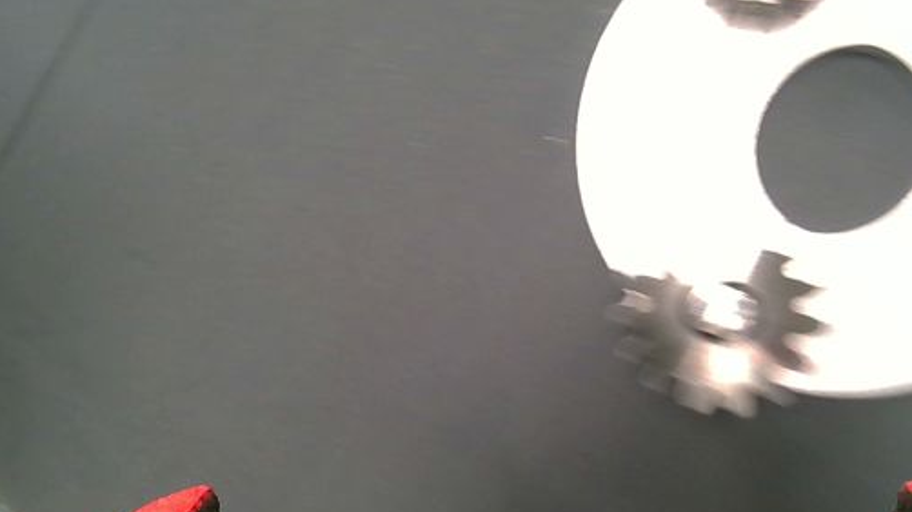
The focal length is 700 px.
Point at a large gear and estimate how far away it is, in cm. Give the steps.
Pixel: (711, 344)
Endpoints: (621, 357), (820, 323)
Apparent size = √((820 − 621)² + (357 − 323)²) = 202 px
Physical size ≈ 5.7 cm
Depth = focal length × physical size / apparent size = 700 × 5.7 / 202 = 19.8 cm
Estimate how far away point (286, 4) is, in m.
0.23
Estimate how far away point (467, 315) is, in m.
0.23
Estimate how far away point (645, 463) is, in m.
0.22
